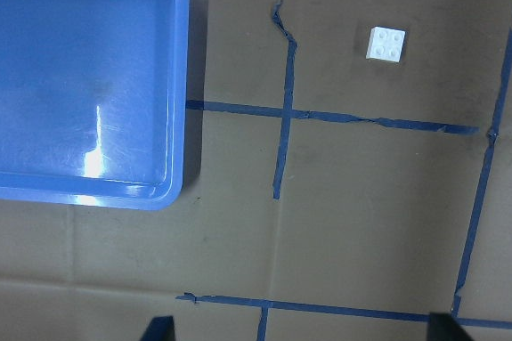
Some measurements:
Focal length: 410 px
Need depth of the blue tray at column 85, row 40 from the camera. approximately 46.0 cm
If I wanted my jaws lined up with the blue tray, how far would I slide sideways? 21.6 cm left
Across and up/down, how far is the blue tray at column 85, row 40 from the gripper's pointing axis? 21.6 cm left and 17.2 cm up
